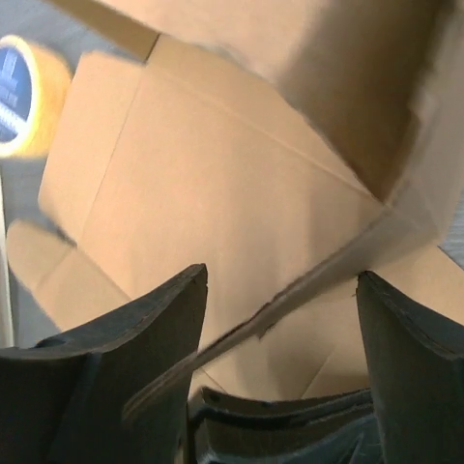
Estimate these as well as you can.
Prompt: Looking at the image, is the paper box at (x=184, y=161) to the left or to the right of the gripper's fingertips?
Response: Left.

Prompt: In screen terms, is the paper box at (x=184, y=161) up or down from the tape roll?
Response: Down.

Prompt: Determine if the tape roll sits right or left of the paper box at (x=184, y=161) in the picture.
Response: Left.

